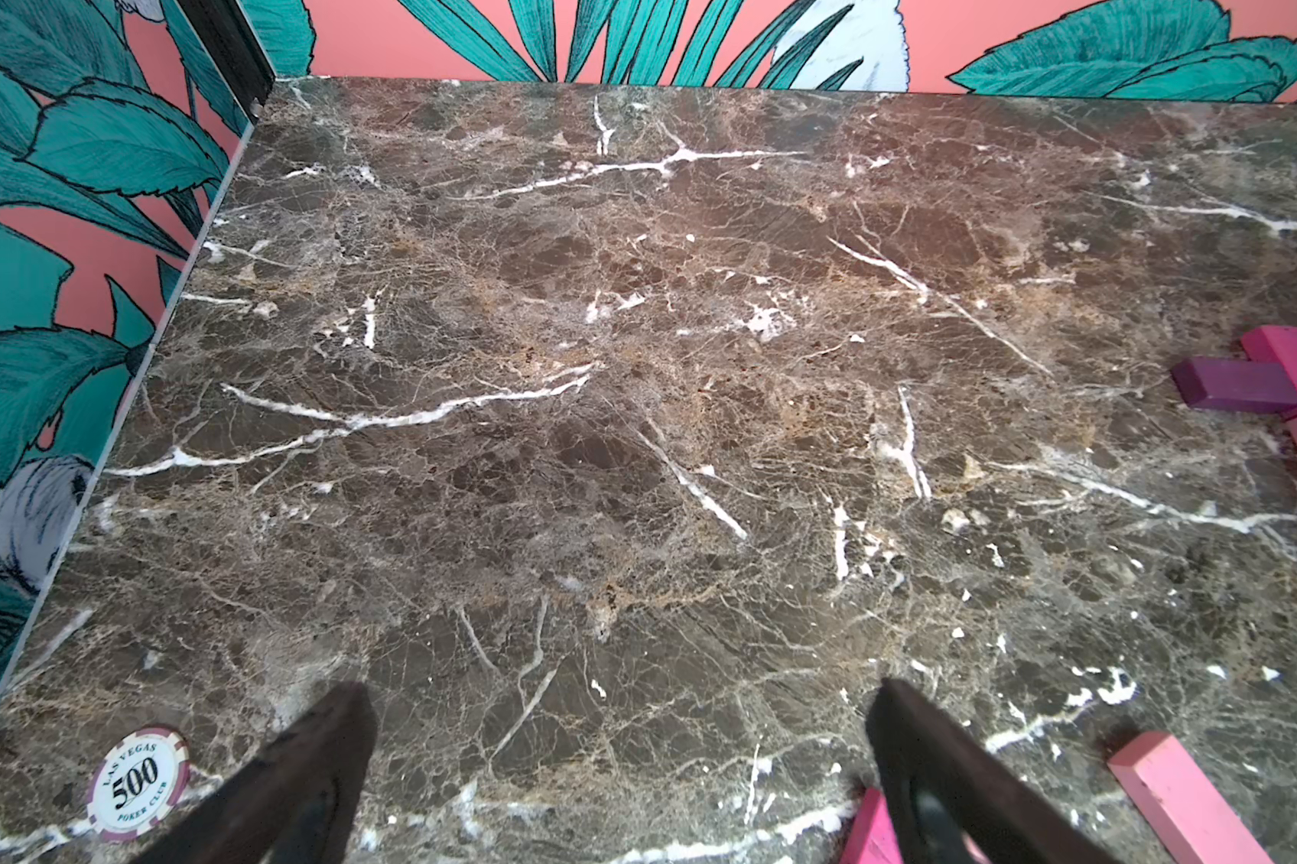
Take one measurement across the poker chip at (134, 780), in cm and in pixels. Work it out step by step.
True span ≈ 4.0 cm
Edges: (107, 753), (167, 813)
Apparent span = √((167 − 107)² + (813 − 753)²) = 85 px
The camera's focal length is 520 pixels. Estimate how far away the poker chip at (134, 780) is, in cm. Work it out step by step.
Distance = focal length × true span ÷ apparent span = 520 × 4.0 ÷ 85 = 24.5 cm
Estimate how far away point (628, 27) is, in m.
0.457
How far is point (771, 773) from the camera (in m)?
0.241
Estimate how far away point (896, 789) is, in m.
0.088
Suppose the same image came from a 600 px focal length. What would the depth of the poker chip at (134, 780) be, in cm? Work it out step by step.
Distance = focal length × true span ÷ apparent span = 600 × 4.0 ÷ 85 = 28.2 cm
